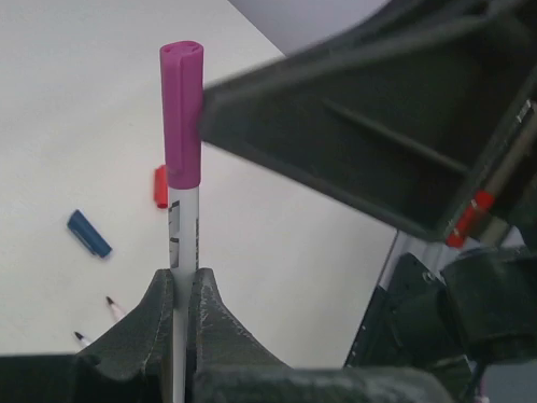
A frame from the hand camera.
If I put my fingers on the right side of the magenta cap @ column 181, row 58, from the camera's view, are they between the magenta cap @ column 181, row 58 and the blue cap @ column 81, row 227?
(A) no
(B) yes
A
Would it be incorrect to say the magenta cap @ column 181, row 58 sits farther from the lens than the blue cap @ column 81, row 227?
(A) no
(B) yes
B
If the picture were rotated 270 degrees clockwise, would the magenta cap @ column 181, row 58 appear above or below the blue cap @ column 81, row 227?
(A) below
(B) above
B
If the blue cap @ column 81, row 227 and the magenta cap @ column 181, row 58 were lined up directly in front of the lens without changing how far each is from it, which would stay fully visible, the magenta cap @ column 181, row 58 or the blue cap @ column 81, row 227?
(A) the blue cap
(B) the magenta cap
B
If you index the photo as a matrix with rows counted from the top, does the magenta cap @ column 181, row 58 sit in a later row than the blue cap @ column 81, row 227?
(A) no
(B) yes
A
